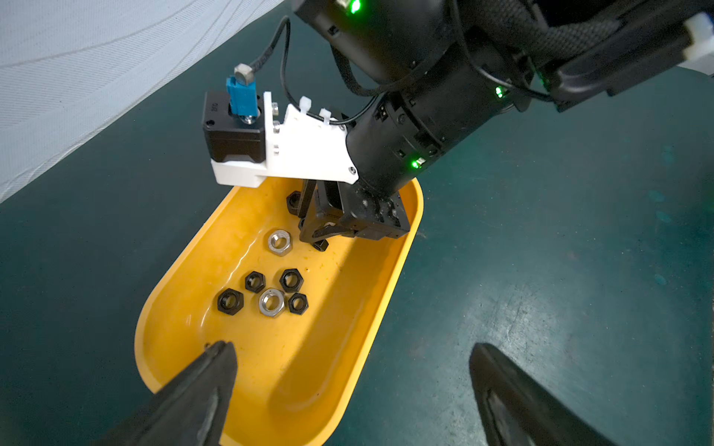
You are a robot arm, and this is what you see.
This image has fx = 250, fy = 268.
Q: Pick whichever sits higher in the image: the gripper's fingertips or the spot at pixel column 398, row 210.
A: the spot at pixel column 398, row 210
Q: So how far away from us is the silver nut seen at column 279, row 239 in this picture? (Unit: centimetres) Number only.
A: 27.6
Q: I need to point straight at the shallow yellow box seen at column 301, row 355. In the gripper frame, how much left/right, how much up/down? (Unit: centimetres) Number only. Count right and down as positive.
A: [-4.8, 12.5]
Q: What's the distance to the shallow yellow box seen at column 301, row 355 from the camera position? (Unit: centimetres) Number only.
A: 23.2
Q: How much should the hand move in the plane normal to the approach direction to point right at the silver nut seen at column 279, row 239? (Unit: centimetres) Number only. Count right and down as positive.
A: [-8.1, 5.8]
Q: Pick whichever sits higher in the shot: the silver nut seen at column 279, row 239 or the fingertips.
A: the silver nut seen at column 279, row 239
